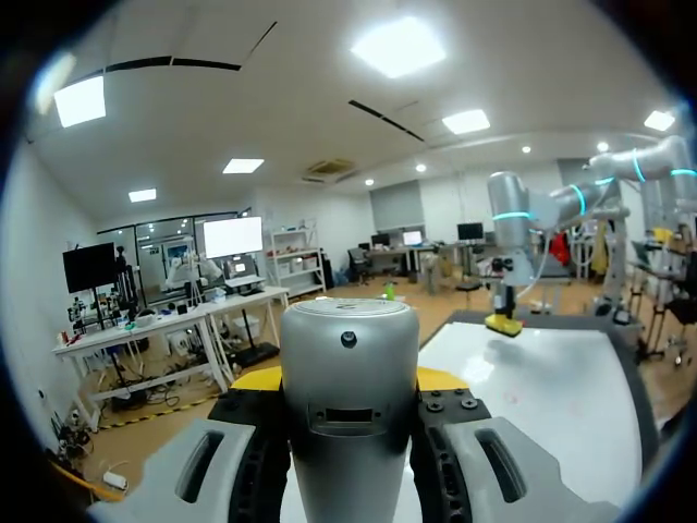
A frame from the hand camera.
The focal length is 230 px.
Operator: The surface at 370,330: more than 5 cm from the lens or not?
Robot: Yes.
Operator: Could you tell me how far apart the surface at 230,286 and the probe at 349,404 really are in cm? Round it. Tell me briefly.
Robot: Best guess: 214 cm.
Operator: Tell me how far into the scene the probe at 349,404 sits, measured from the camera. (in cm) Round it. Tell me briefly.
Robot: Looks like 7 cm.
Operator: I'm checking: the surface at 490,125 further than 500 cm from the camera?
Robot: No.
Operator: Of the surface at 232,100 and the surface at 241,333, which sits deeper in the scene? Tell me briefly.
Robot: The more distant is the surface at 241,333.
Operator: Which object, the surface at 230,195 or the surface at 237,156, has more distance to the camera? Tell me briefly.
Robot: It would be the surface at 230,195.
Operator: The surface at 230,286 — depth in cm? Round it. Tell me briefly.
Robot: I'd say 188 cm.
